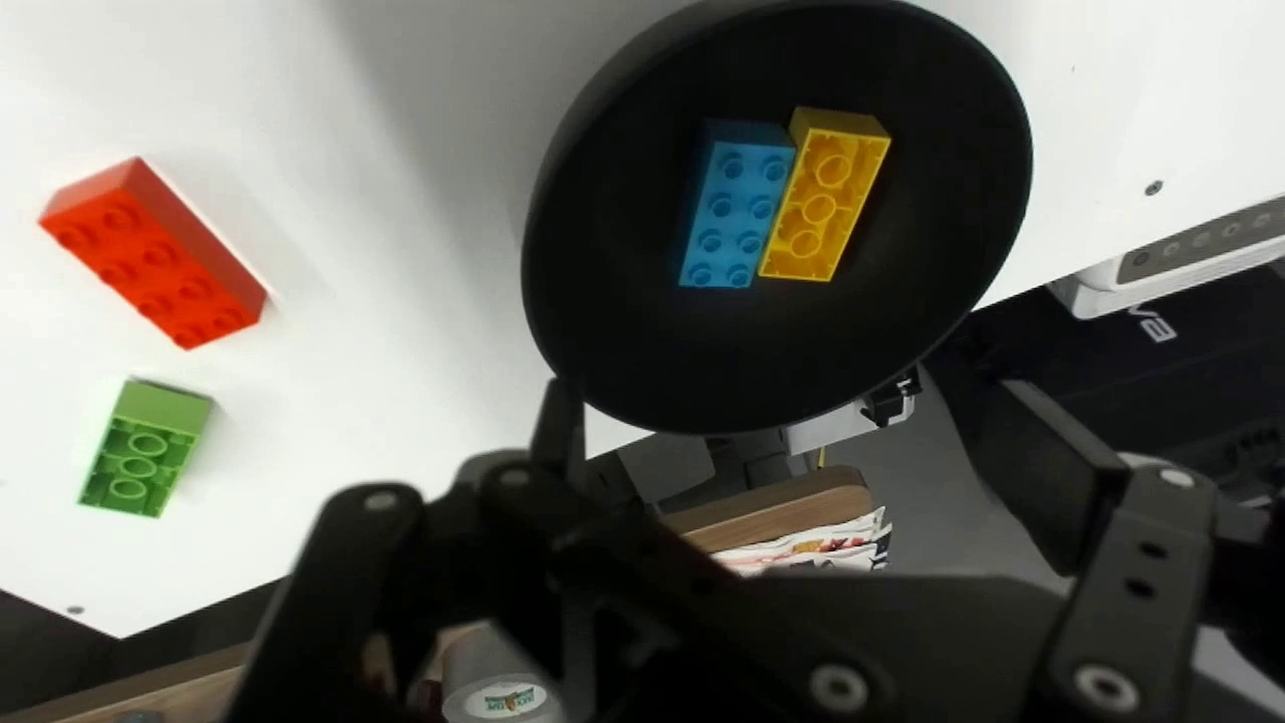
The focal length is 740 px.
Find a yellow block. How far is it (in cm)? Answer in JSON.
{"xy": [823, 196], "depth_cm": 26.7}
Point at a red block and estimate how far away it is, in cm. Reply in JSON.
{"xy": [162, 262], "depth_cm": 25.1}
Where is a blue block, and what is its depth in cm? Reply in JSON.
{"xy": [733, 212], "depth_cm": 26.9}
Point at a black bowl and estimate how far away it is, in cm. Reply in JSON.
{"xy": [643, 331], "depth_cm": 30.0}
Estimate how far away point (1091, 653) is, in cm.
7.2
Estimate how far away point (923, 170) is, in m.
0.270
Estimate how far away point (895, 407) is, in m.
0.931
